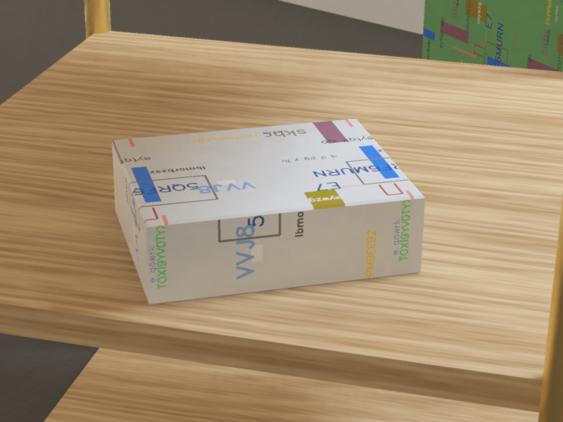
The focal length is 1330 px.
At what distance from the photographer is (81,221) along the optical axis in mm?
493

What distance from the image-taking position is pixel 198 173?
46.1cm

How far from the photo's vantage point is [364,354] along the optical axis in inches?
16.12

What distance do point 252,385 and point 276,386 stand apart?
0.043 ft

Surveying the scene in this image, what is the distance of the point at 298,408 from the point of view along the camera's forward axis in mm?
710

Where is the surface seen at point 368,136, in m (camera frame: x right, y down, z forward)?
(0.032, -0.028, 0.494)

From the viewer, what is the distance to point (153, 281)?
432mm

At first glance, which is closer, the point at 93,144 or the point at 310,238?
the point at 310,238

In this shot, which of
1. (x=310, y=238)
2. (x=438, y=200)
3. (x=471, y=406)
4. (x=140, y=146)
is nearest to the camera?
(x=310, y=238)

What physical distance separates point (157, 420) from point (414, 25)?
3635 millimetres

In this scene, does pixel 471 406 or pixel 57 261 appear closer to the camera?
pixel 57 261

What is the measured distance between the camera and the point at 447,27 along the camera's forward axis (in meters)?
0.879

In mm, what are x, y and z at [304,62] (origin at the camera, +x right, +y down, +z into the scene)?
(11, -73, 661)

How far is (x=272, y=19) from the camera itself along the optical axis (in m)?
4.356

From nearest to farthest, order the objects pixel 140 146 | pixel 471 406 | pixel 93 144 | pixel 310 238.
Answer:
pixel 310 238 → pixel 140 146 → pixel 93 144 → pixel 471 406

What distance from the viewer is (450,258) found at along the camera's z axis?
1.538 feet

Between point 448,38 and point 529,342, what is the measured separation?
49.0 centimetres

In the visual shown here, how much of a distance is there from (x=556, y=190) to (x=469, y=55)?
1.166 ft

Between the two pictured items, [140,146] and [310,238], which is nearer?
[310,238]

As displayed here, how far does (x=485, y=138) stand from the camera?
57.2 centimetres

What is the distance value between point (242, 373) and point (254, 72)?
0.184 metres

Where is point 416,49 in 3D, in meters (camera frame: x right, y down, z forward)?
(0.415, -0.495, 4.083)

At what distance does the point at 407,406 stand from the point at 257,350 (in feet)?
1.016
